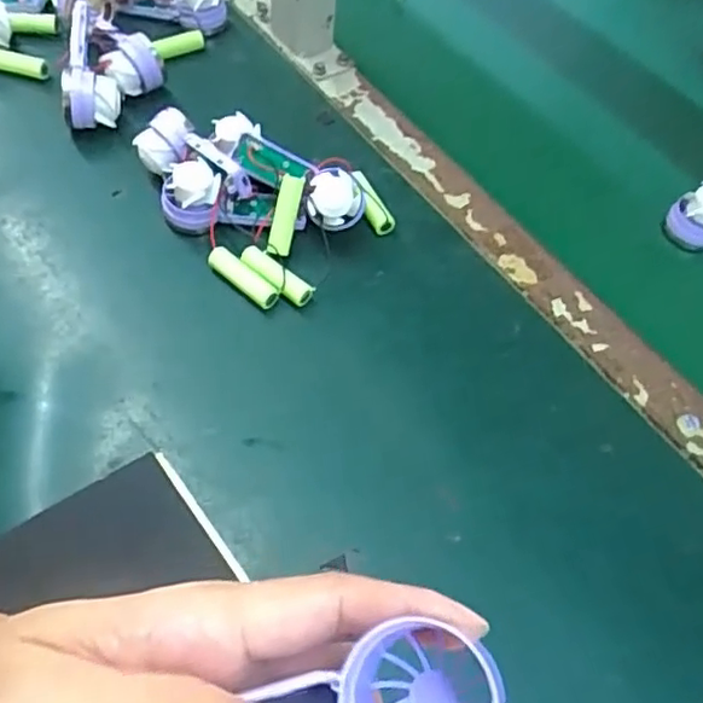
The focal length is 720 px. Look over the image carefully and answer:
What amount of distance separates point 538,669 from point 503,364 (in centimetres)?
17.6

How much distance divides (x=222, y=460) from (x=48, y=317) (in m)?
0.149

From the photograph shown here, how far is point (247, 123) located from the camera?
0.498 meters

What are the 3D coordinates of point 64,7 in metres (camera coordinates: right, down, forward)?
(-0.235, -0.282, 0.586)

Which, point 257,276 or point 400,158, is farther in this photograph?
point 400,158

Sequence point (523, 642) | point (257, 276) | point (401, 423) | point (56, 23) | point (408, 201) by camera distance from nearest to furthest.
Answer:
point (523, 642), point (401, 423), point (257, 276), point (408, 201), point (56, 23)

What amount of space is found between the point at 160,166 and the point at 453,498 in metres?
0.291

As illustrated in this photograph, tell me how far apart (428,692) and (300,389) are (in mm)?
233

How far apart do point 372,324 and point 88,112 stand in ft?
0.865

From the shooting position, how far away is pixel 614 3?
2.558 feet

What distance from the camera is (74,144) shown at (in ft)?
1.704

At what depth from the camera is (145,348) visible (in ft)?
1.404

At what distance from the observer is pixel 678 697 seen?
0.343 m

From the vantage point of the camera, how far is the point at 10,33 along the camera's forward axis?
566mm

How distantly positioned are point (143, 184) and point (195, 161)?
57 millimetres

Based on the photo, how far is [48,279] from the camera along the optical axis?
45.5 centimetres

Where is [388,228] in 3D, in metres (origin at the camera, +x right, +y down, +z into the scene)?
(0.025, -0.084, 0.489)

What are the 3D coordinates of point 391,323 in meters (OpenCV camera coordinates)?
(0.025, -0.018, 0.452)

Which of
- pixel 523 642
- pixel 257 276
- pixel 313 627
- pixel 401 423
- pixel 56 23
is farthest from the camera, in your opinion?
pixel 56 23

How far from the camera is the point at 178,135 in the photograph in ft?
1.567

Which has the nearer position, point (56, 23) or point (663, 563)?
point (663, 563)

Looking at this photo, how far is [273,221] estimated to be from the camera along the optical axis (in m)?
0.473

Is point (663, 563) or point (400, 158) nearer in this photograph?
point (663, 563)
